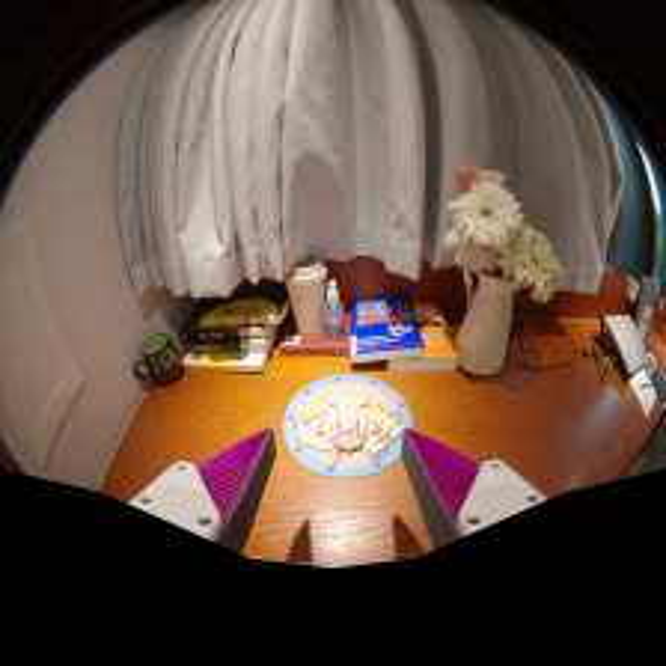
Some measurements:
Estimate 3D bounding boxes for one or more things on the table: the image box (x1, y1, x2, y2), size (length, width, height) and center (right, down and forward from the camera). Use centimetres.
round blue placemat: [282, 375, 413, 479], [20.9, 20.6, 4.1], [2.1, 13.6, 41.8] cm

